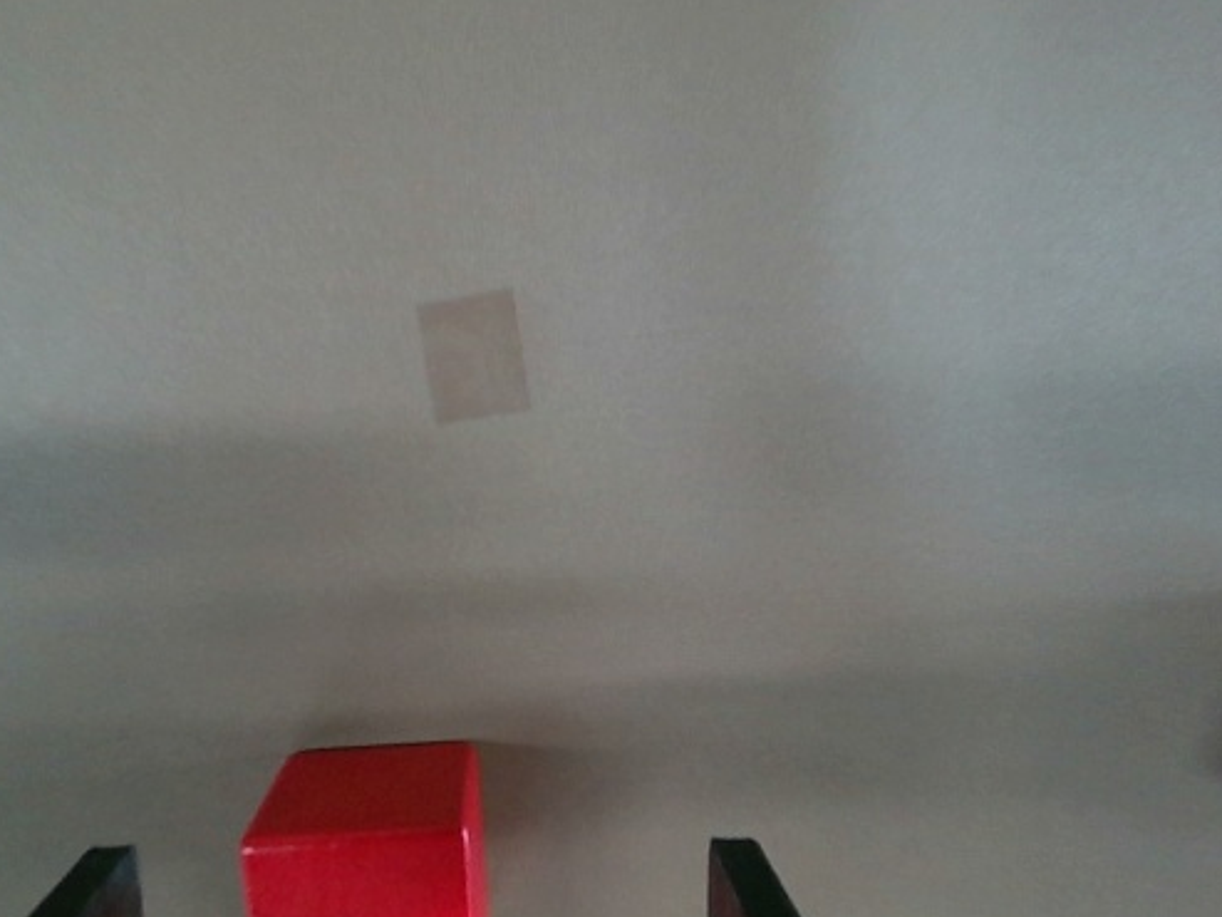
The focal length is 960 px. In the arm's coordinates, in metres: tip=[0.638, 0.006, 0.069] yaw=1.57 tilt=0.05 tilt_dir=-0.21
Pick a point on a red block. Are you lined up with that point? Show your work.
Red block: at (365, 836)
Spot straight below the gripper: (454, 699)
Offset right in the picture: about -0.017 m
Offset up in the picture: about -0.013 m
Picture right, in the arm's axes = (cos(yaw), sin(yaw)) = (cos(1.57), sin(1.57)) = (0.001, 1.000)
Picture up, in the arm's axes = (-sin(yaw), cos(yaw)) = (-1.000, 0.001)
Move = offset right * picture right + offset up * picture up = -0.017 * (0.001, 1.000) + (-0.013) * (-1.000, 0.001) = (0.013, -0.017) m
Target = tip + move = (0.638, 0.006) + (0.013, -0.017) = (0.651, -0.011) m
Length of the move = sqrt(0.013^2 + (-0.017)^2) = 0.021 m
Lined up (within 0.02 m)? 0.021 >= 0.02, so no
